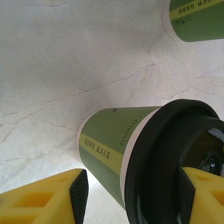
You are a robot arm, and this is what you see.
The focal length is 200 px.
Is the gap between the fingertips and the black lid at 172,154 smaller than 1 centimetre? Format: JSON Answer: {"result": false}
